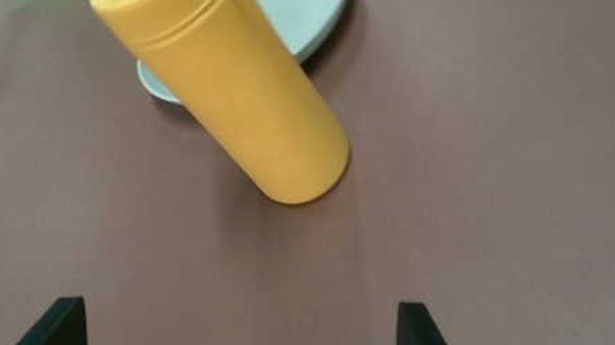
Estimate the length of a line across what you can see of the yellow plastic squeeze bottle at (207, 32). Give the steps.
Actual size ≈ 5.6 cm
Edge pixels: (153, 70), (255, 0)
Size in pixels = √((255 − 153)² + (70 − 0)²) = 124 px
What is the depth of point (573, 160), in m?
0.26
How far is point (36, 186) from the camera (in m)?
0.46
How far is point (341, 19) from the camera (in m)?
0.41
